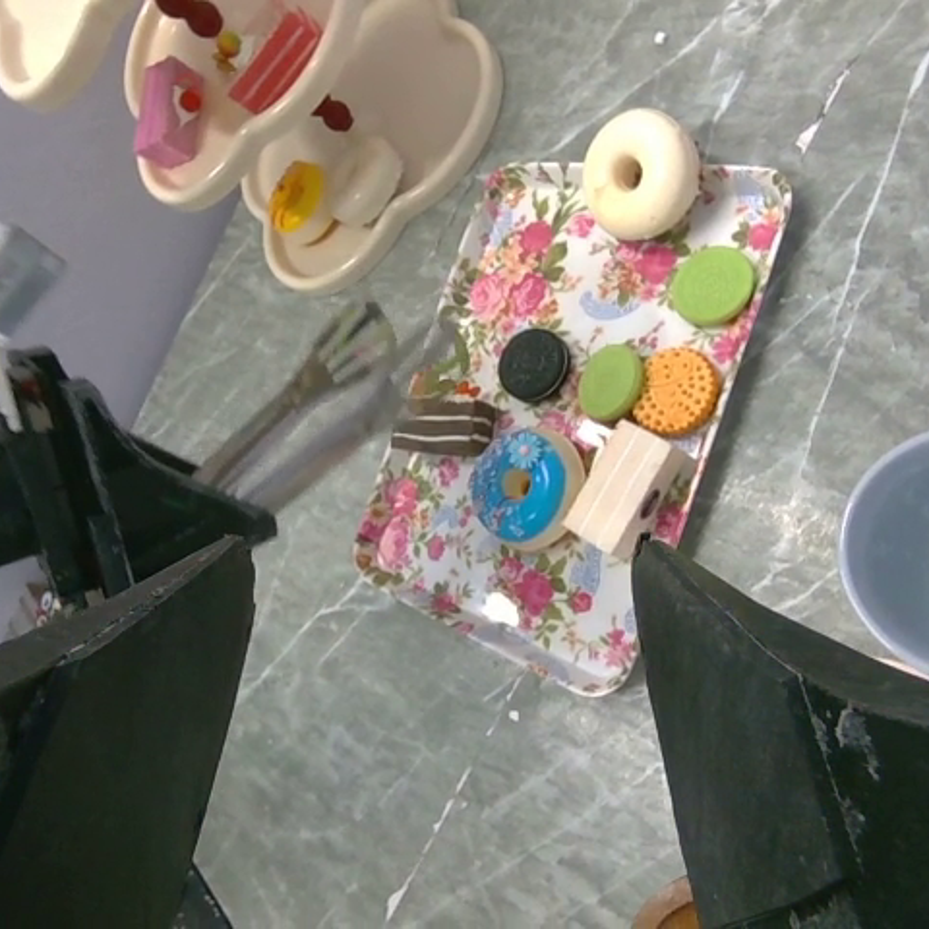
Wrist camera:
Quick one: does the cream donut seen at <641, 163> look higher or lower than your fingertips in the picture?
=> higher
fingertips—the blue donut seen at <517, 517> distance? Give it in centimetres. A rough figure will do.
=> about 27 centimetres
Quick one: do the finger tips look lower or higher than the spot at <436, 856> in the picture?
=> higher
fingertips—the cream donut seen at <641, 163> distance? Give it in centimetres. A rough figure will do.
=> about 34 centimetres
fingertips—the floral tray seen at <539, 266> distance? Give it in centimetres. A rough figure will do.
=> about 38 centimetres
